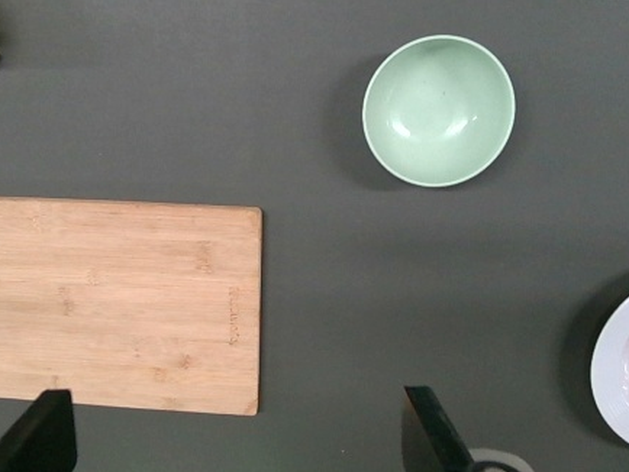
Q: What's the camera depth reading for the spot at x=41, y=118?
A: Looking through the camera, the spot at x=41, y=118 is about 0.561 m away.
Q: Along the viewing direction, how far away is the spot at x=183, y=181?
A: The camera is separated from the spot at x=183, y=181 by 0.579 m.
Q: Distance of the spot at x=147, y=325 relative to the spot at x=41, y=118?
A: The distance of the spot at x=41, y=118 from the spot at x=147, y=325 is about 0.247 m.
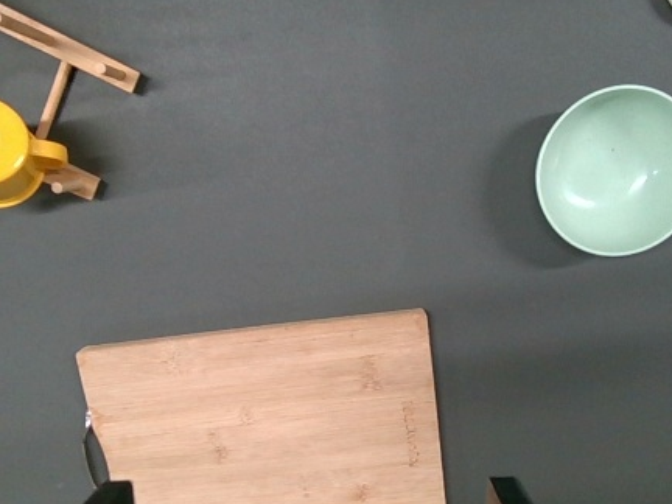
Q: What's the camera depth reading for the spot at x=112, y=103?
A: Looking through the camera, the spot at x=112, y=103 is about 0.539 m away.
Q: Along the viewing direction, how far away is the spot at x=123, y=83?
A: The camera is separated from the spot at x=123, y=83 by 0.518 m.
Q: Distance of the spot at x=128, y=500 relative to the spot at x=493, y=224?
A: The distance of the spot at x=493, y=224 from the spot at x=128, y=500 is about 0.449 m.
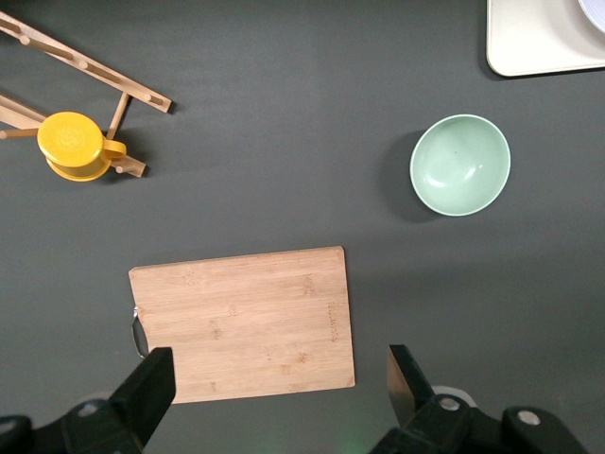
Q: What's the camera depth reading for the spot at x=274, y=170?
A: Looking through the camera, the spot at x=274, y=170 is about 0.540 m away.
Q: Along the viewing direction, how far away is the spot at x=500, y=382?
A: The camera is separated from the spot at x=500, y=382 by 0.616 m.
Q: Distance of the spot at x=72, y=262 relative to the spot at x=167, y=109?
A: The distance of the spot at x=167, y=109 from the spot at x=72, y=262 is about 0.282 m.
